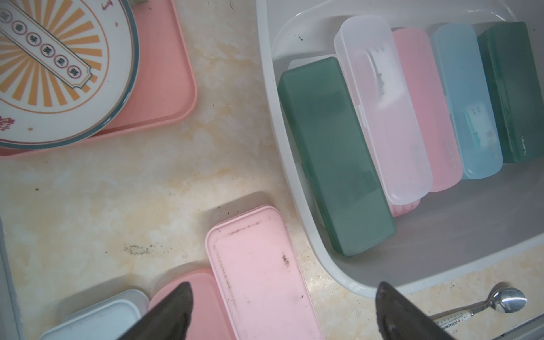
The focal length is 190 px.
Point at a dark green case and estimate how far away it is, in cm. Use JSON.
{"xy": [312, 89], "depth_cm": 20.1}
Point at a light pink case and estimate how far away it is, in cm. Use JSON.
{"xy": [412, 41], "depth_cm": 25.0}
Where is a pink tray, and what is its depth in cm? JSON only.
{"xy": [161, 102], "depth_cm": 22.5}
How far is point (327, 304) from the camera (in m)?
0.25
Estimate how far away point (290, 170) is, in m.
0.16
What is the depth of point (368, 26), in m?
0.23
